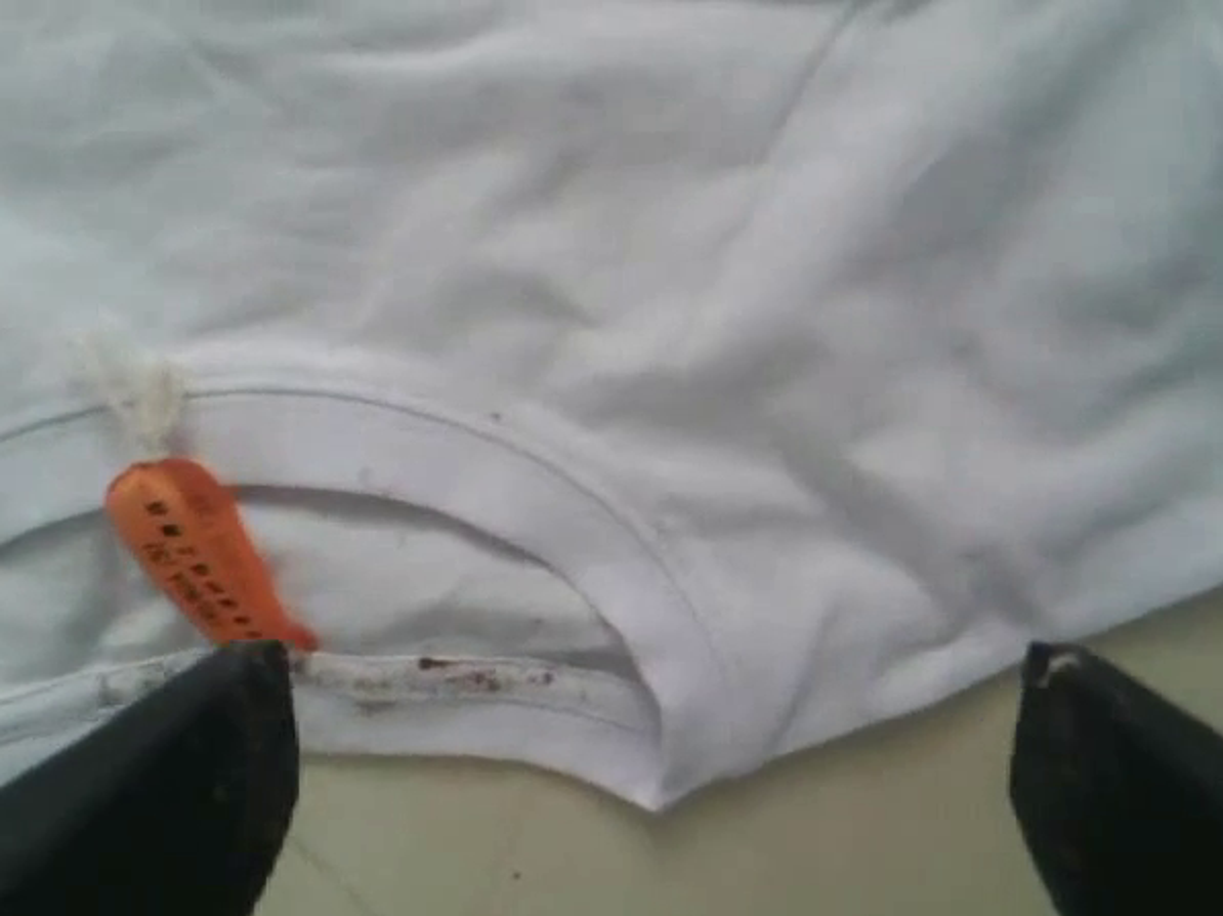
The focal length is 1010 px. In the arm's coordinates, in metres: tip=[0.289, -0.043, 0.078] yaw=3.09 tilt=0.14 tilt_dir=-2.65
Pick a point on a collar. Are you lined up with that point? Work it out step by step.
Collar: pixel (515, 494)
Spot straight below the gripper: (604, 467)
Gap right in the image ≈ -0.019 m
Gap up in the image ≈ -0.005 m
Image right, in the arm's axes = (cos(yaw), sin(yaw)) = (cos(3.09), sin(3.09)) = (-0.999, 0.052)
Image up, in the arm's axes = (-sin(yaw), cos(yaw)) = (-0.052, -0.999)
Move = gap right × image right + gap up × image up = -0.019 × (-0.999, 0.052) + (-0.005) × (-0.052, -0.999) = (0.019, 0.004) m
Target = tip + move = (0.289, -0.043) + (0.019, 0.004) = (0.308, -0.039) m
Distance to move = √(0.019² + 0.004²) = 0.019 m
Lined up (within 0.02 m)? 0.019 < 0.02, so yes
